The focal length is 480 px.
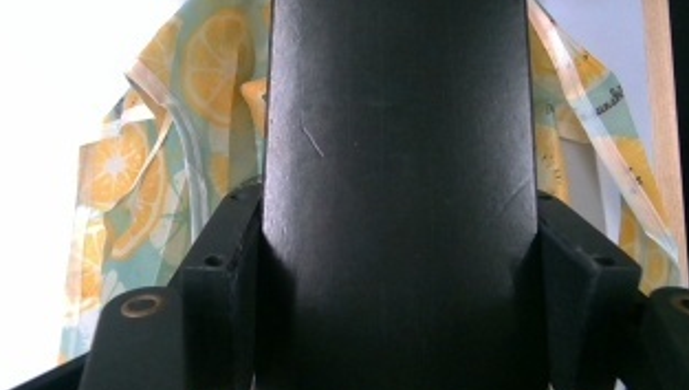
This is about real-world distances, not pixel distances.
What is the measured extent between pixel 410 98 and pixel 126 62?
0.761 feet

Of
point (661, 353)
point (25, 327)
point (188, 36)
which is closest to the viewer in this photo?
point (661, 353)

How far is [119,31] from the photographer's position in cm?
27.2

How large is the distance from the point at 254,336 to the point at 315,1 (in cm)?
6.6

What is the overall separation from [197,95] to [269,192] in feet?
0.363

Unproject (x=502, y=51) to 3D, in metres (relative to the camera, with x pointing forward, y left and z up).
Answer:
(0.092, -0.030, 0.028)

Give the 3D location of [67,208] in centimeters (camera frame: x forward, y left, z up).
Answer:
(26.8, 15.8, -0.8)

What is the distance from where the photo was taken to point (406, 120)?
9.1 centimetres

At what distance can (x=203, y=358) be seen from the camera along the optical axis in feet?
0.246

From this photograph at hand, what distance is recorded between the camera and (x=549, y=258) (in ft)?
0.275

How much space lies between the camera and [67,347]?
0.230m

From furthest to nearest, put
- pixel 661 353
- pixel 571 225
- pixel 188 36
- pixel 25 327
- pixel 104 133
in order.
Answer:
pixel 25 327, pixel 104 133, pixel 188 36, pixel 571 225, pixel 661 353

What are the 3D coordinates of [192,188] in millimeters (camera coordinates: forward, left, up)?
(183, 59, 3)

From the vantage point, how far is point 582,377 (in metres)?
0.077

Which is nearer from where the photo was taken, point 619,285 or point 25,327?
point 619,285

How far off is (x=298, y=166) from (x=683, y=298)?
0.210 feet

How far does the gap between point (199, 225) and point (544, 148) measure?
142 mm

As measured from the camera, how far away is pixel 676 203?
0.733 feet

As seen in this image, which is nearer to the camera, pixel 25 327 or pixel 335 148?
pixel 335 148

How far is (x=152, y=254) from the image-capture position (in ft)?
0.609

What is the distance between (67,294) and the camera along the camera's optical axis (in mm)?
233

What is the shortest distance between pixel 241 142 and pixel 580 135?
0.484ft
